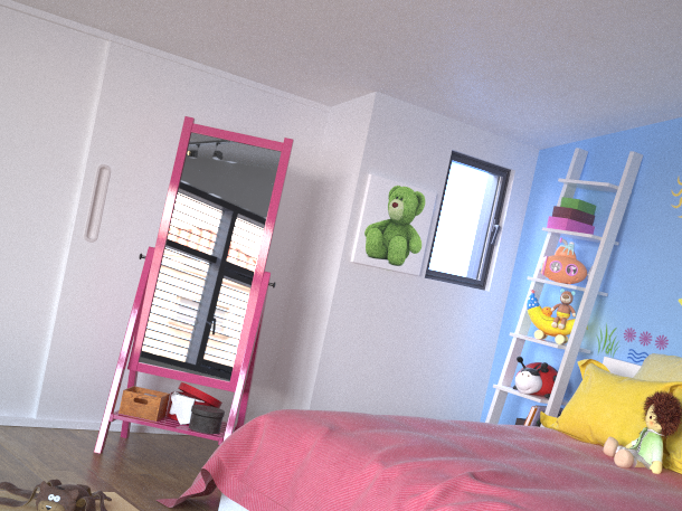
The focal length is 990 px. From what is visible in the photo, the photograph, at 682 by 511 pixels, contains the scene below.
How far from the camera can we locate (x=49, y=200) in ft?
14.5

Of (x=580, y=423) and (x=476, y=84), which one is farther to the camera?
(x=476, y=84)

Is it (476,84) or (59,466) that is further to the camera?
(476,84)

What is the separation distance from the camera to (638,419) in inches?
157

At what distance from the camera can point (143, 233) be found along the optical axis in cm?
465

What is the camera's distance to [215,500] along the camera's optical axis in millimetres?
3836

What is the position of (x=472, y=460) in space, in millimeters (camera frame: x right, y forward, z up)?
(426, 3163, -664)

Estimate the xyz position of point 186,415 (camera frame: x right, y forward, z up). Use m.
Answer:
(-0.67, 4.34, -0.70)

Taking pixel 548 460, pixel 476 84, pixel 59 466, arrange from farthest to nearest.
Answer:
pixel 476 84 → pixel 59 466 → pixel 548 460

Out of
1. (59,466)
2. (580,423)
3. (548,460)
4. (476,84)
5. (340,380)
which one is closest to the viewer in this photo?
(548,460)

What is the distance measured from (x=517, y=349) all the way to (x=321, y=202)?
50.5 inches

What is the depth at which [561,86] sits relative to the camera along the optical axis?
181 inches

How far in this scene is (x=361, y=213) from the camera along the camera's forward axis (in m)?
4.90

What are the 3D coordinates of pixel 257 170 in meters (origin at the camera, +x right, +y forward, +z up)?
(-0.36, 4.43, 0.37)

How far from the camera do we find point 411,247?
5108mm

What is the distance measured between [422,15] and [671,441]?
1.97 metres

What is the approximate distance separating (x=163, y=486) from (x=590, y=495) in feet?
5.64

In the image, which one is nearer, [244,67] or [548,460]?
[548,460]

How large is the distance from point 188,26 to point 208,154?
55 cm

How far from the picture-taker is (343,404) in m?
5.00

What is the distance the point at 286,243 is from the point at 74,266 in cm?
111

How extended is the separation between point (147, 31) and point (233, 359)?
1.46 meters

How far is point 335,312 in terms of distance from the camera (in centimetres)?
490
